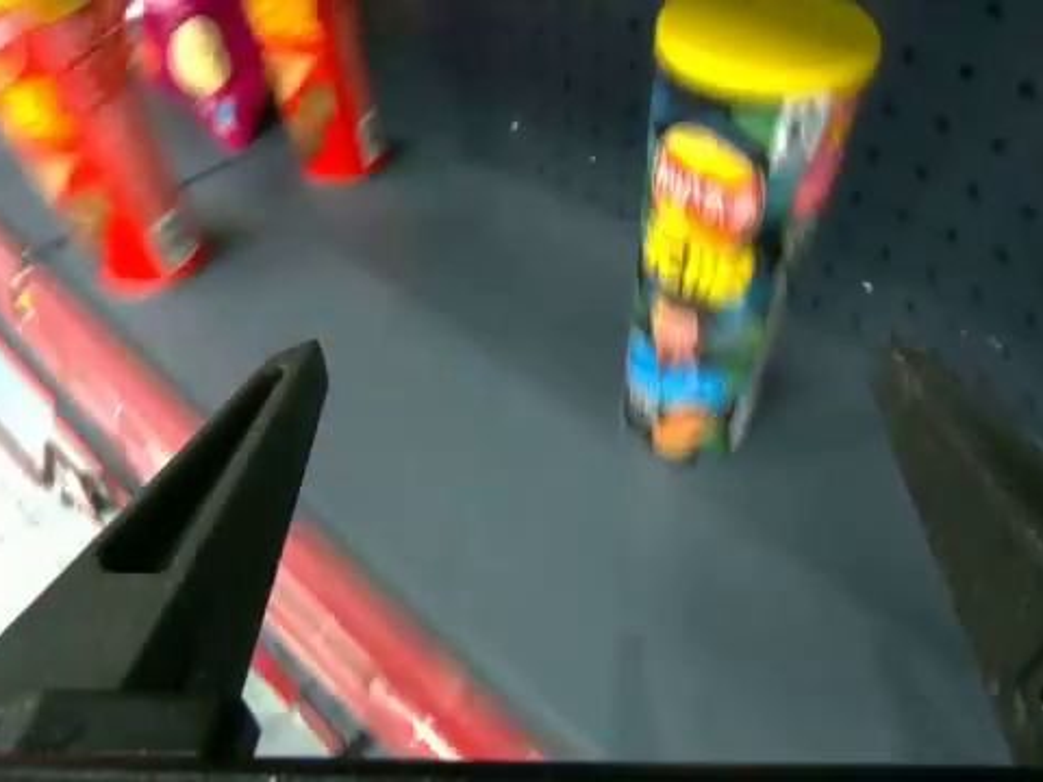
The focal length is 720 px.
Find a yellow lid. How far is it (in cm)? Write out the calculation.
Location: (752, 51)
Endpoints: (657, 51), (878, 51)
Size in pixels = 878 - 657 = 221 px
Real size ~ 6.8 cm
Distance = focal length * real size / size in pixels = 720 * 6.8 / 221 = 22.2 cm
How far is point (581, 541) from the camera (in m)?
0.341
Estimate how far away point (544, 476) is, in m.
0.369
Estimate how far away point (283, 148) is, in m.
0.569
